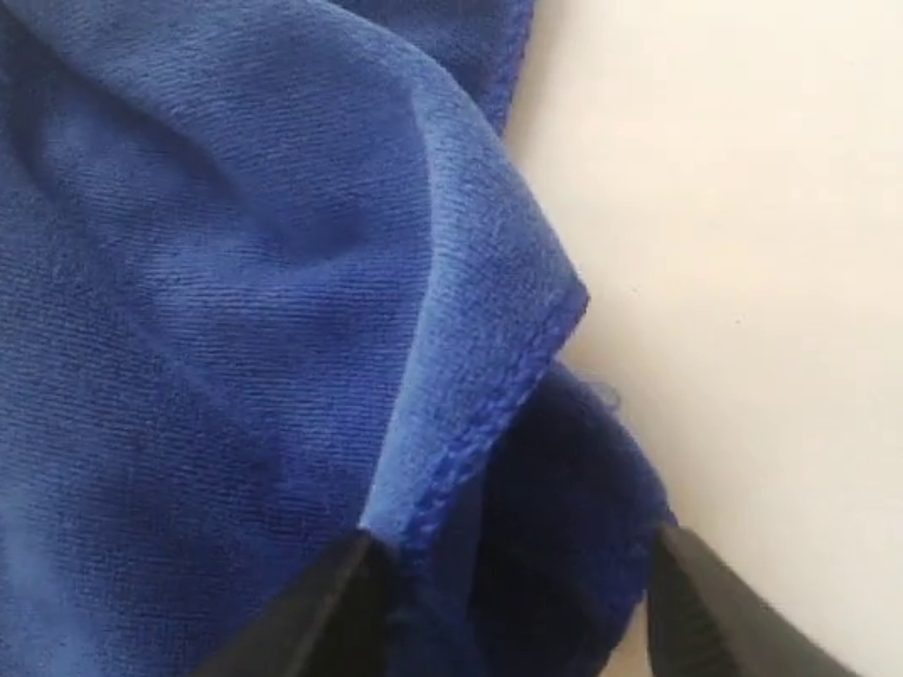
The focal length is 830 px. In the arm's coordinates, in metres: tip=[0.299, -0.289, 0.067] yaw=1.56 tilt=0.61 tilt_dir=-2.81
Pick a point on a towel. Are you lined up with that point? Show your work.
Towel: at (219, 303)
Going straight down, the gripper lands at: (548, 579)
Offset right in the picture ≈ -0.061 m
Offset up in the picture ≈ 0.050 m
Picture right, in the arm's axes = (cos(yaw), sin(yaw)) = (cos(1.56), sin(1.56)) = (0.011, 1.000)
Picture up, in the arm's axes = (-sin(yaw), cos(yaw)) = (-1.000, 0.011)
Move = offset right · picture right + offset up · picture up = -0.061 · (0.011, 1.000) + 0.050 · (-1.000, 0.011) = (-0.051, -0.060) m
New position = tip + move = (0.299, -0.289) + (-0.051, -0.060) = (0.248, -0.349) m
Distance to move = √((-0.051)² + (-0.060)²) = 0.079 m
Lined up (within 0.02 m)? 0.079 ≥ 0.02, so no
